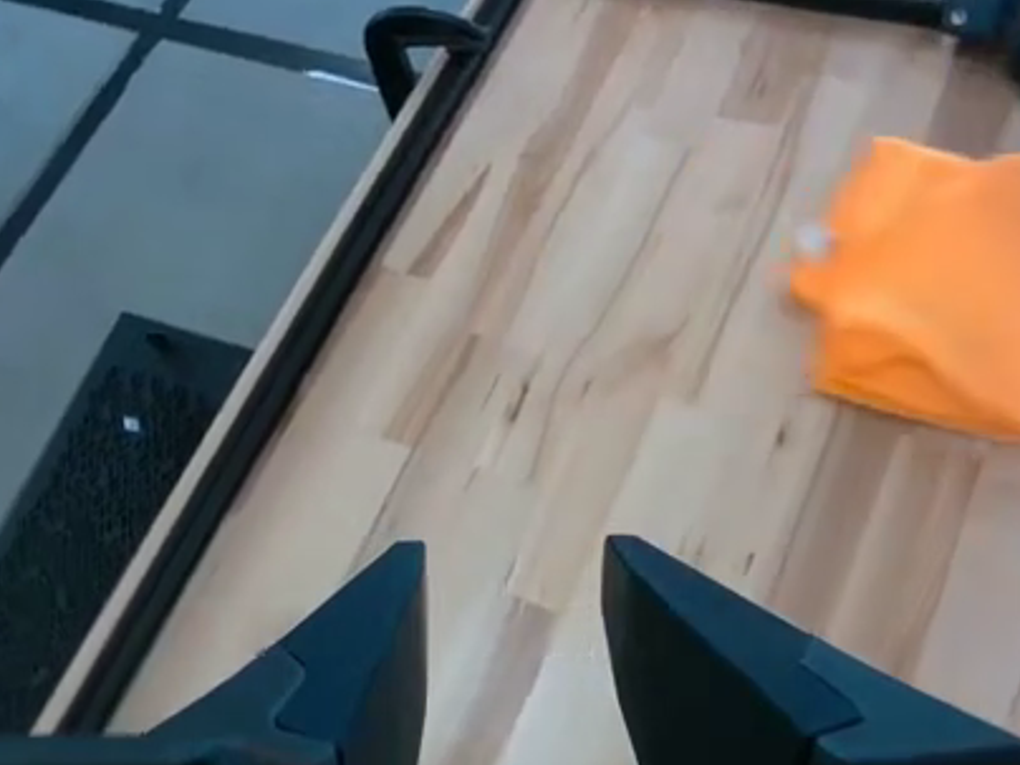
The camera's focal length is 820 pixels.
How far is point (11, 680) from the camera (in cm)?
81.9
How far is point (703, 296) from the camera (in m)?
0.521
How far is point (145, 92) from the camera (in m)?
1.977
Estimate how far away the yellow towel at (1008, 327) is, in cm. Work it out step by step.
Physical size ≈ 14.6 cm
Opposite edges: (1008, 157), (1008, 435)
Size in the image = 435 - 157 = 278 px
Depth = focal length * physical size / size in the image = 820 * 14.6 / 278 = 43.1 cm
